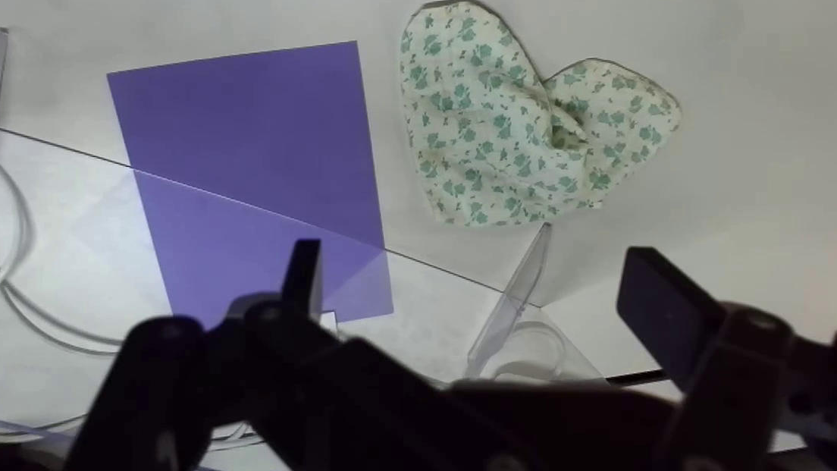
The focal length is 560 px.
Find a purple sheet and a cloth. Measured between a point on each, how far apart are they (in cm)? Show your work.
Purple sheet: pixel (243, 124), depth ≈ 59.5 cm
Cloth: pixel (527, 143), depth ≈ 59.9 cm
Gap across the image ≈ 30.5 cm
Depth gap = 59.9 − 59.5 = 0.4 cm
Total distance = √(gap across the image² + depth gap²) = √(30.5² + 0.4²) = 30.5 cm
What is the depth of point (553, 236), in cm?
67.0
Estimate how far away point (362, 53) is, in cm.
58.2
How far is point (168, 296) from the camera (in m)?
0.649
